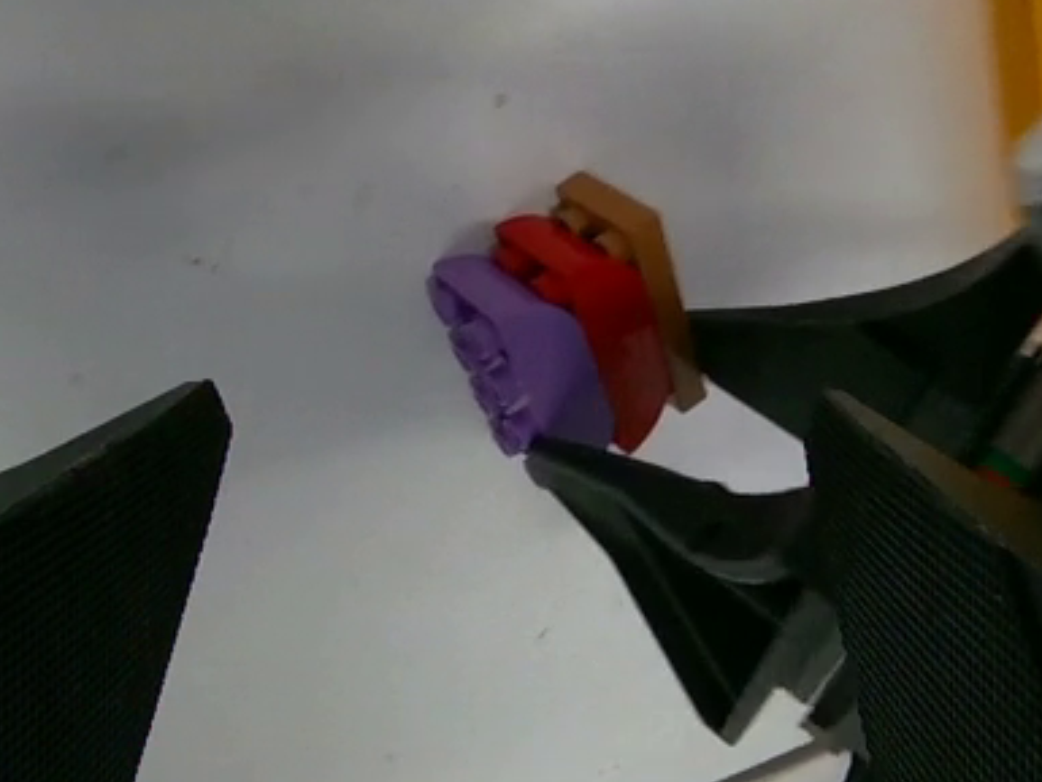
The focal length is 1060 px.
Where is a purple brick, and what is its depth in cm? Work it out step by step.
Location: (521, 350)
Endpoints: (479, 255), (560, 438)
Span in the image = sqrt((560 - 479)^2 + (438 - 255)^2) = 200 px
Physical span: about 4.8 cm
Distance = focal length * physical span / span in the image = 1060 * 4.8 / 200 = 25.4 cm
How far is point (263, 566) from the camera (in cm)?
26.5
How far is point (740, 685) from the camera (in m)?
0.220
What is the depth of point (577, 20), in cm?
25.3
